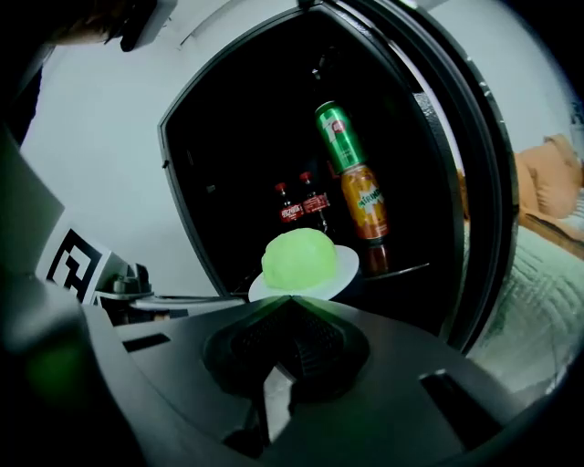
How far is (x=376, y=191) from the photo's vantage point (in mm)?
181

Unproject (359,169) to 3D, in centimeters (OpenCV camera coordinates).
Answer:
(9.9, -9.1, 18.1)

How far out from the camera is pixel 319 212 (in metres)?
0.31

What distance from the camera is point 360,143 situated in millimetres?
174

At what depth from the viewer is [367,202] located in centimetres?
18.7

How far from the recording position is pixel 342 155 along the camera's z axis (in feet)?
0.61

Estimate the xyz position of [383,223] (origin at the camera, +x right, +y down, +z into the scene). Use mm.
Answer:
(138, -12, 187)

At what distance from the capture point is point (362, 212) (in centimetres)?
19.5

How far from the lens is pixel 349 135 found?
0.564ft

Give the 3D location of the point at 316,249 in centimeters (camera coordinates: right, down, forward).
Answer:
(2.6, 2.0, 14.7)

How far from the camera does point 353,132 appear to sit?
6.73 inches

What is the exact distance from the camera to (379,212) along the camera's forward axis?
185mm
